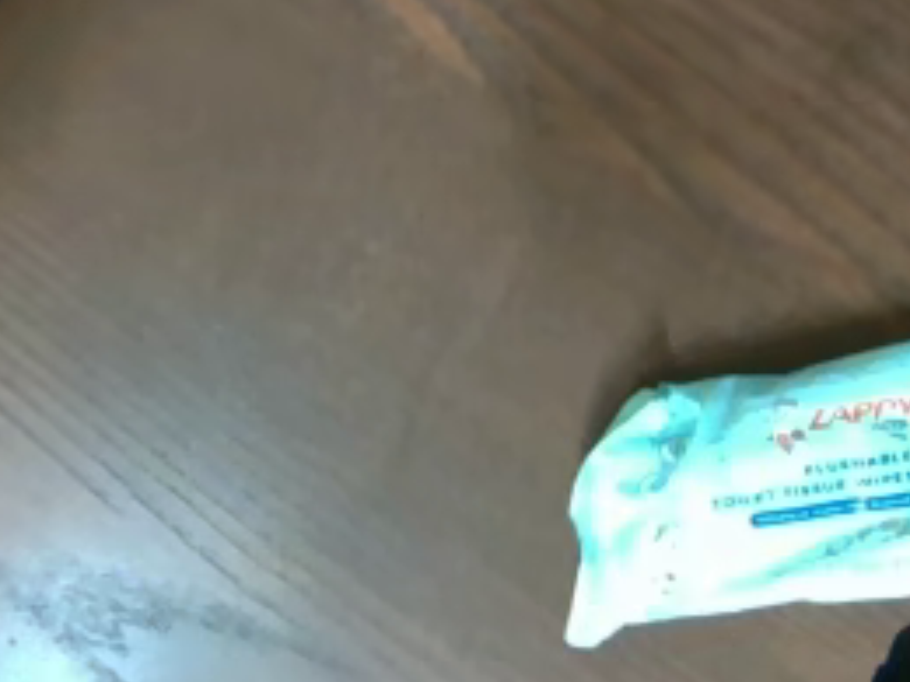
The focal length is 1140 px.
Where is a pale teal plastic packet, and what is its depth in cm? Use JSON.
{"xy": [775, 487], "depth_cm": 33.7}
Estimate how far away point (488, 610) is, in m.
0.364
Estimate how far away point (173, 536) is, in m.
0.370
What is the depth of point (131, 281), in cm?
37.4
